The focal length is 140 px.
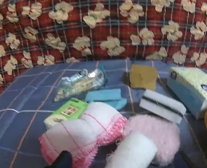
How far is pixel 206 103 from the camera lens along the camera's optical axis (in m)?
0.178

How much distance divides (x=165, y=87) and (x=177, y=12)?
264 millimetres

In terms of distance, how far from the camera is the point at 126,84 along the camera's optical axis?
0.994 ft

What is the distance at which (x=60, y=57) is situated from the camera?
47.9cm

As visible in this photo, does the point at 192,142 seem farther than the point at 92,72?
No

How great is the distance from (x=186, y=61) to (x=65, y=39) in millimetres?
439

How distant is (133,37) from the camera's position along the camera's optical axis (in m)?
0.411

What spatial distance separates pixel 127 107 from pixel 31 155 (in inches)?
6.90

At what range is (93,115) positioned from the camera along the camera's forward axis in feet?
0.512

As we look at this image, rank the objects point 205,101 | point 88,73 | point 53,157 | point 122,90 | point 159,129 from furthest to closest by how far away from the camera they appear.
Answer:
1. point 122,90
2. point 88,73
3. point 205,101
4. point 159,129
5. point 53,157

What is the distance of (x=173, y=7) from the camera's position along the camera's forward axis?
346 mm

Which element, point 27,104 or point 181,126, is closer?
point 181,126

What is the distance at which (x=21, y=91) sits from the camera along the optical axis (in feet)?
1.037

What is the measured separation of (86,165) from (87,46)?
1.231 ft

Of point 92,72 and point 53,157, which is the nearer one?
point 53,157

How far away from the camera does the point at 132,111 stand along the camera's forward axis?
22.3 centimetres

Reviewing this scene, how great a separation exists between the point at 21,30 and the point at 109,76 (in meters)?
0.371

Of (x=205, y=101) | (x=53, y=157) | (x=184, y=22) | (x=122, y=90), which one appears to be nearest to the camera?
(x=53, y=157)

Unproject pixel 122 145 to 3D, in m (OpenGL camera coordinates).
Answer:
(0.016, -0.057, -0.116)

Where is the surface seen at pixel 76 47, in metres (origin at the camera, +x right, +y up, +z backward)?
(-0.091, 0.124, -0.444)

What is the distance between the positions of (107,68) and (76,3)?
22.8cm

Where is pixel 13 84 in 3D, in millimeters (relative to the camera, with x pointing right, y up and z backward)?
(-287, 17, -371)

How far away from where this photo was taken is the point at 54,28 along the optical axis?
40.1 cm
